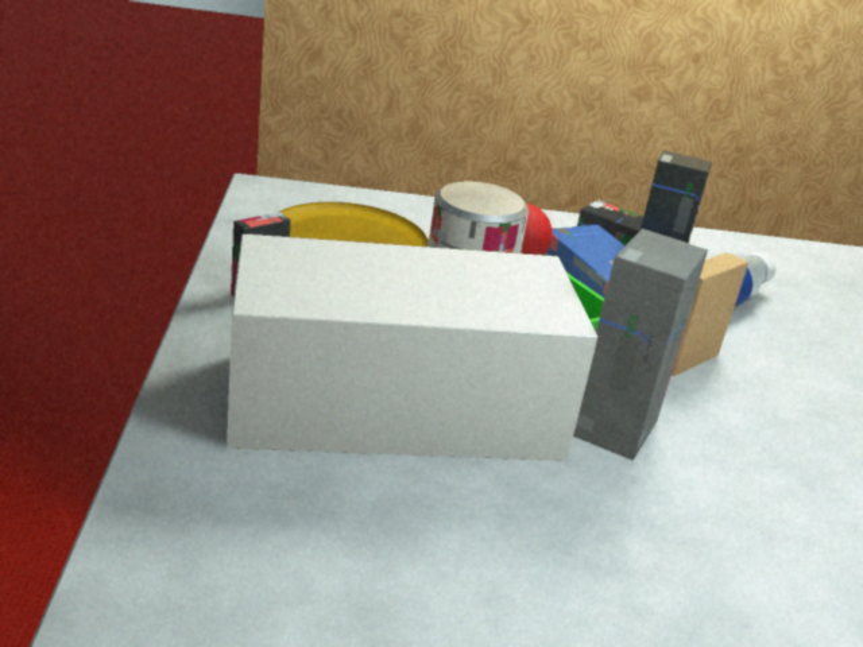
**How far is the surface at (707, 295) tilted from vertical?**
0 deg

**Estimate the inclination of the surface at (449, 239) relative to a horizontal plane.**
90 deg

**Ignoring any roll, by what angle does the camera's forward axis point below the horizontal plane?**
29 deg

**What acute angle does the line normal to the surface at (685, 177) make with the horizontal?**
0 deg

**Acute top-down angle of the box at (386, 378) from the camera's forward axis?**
79 deg

